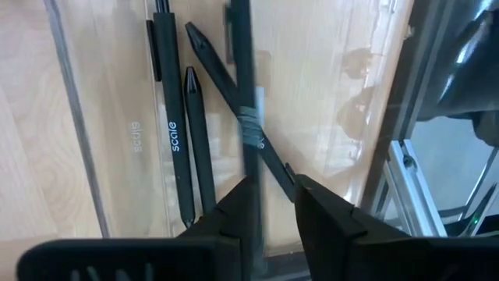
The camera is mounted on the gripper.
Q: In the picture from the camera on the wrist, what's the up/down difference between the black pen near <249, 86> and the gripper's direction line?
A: 3.5 centimetres up
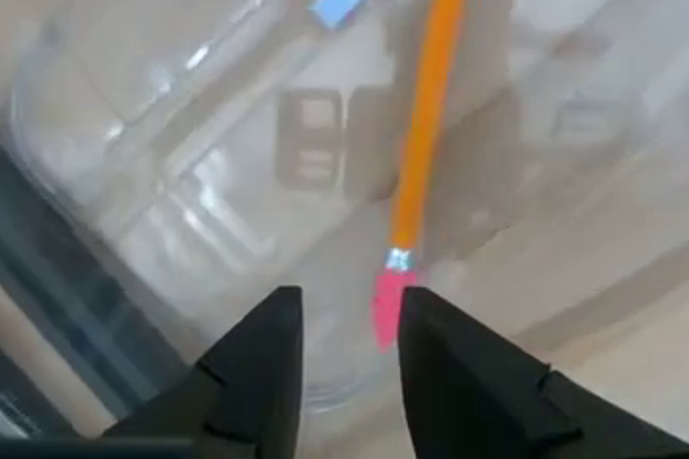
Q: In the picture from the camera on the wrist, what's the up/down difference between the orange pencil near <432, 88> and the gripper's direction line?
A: 2.7 centimetres up
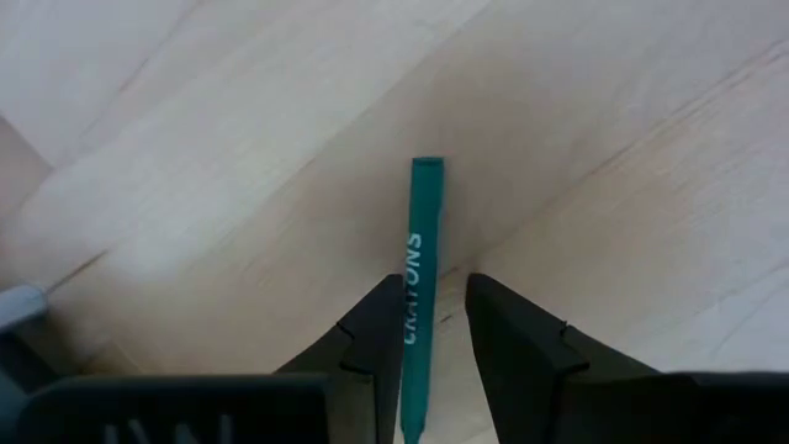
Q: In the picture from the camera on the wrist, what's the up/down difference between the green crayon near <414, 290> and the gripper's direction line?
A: 0.5 centimetres up
